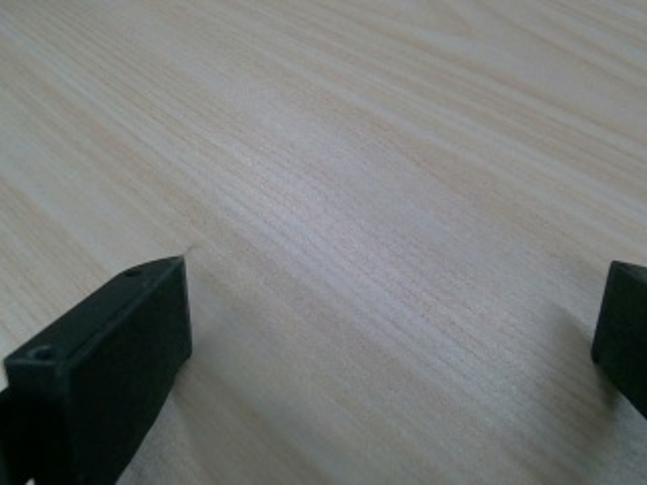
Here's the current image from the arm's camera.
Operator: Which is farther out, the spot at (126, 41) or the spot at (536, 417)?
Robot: the spot at (126, 41)
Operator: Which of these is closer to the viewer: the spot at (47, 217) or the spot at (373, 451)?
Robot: the spot at (373, 451)
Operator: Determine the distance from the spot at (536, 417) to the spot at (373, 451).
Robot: 35 mm
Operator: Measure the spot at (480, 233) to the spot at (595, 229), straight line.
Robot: 30 mm
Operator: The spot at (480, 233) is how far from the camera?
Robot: 110 mm
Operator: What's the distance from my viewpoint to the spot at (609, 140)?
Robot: 122 mm
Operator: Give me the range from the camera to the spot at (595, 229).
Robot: 109 mm
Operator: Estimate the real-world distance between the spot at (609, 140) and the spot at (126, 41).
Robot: 156 mm
